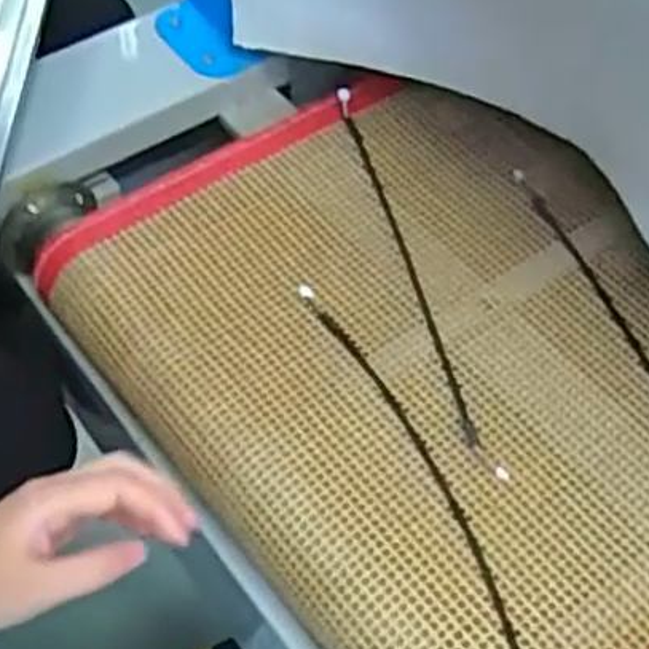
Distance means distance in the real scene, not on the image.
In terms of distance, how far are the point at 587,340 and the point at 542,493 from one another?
9.8 cm

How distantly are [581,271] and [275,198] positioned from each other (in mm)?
180

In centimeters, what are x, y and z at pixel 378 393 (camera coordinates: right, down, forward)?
(2.8, 3.5, 54.1)

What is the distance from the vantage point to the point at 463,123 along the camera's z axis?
2.125ft

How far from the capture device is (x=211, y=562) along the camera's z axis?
1005mm

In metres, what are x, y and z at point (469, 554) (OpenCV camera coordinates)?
(0.067, 0.106, 0.485)

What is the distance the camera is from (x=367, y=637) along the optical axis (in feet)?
1.569

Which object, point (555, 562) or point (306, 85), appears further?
point (306, 85)

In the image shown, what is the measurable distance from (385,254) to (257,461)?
0.143 meters

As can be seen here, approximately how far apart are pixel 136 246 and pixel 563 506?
27.0 cm

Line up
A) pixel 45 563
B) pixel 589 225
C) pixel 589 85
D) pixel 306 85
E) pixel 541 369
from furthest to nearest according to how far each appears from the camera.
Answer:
1. pixel 306 85
2. pixel 589 225
3. pixel 541 369
4. pixel 589 85
5. pixel 45 563

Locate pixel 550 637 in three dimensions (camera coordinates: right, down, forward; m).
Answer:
(0.099, 0.137, 0.460)

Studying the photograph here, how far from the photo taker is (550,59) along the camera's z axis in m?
0.507

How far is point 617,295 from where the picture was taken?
592 millimetres

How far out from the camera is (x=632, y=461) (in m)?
0.519

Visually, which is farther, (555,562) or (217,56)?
(217,56)

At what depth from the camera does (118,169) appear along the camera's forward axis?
26.52 inches

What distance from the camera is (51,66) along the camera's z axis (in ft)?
2.215

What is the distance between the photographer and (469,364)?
55.3cm

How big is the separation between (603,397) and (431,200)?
0.528ft

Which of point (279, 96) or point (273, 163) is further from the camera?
point (279, 96)

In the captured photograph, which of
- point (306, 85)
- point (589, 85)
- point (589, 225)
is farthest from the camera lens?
point (306, 85)

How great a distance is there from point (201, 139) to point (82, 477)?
0.300 metres
